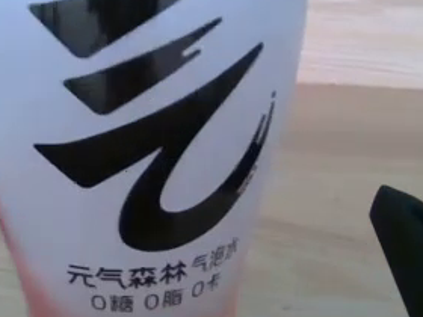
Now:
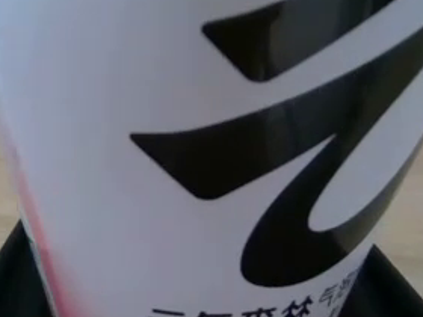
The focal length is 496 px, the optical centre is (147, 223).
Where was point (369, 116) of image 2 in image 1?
on the gripper
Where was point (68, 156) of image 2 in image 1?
moved
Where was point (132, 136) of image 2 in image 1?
moved
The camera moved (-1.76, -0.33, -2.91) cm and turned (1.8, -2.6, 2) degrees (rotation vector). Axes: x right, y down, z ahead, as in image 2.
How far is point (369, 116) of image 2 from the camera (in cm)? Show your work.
Same point in image 1: it moves with the camera, so can't triangulate
Estimated depth ≈ 5.5 cm
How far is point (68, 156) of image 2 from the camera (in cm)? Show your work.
Same point in image 1: it moved, so can't triangulate
Estimated depth ≈ 5.7 cm
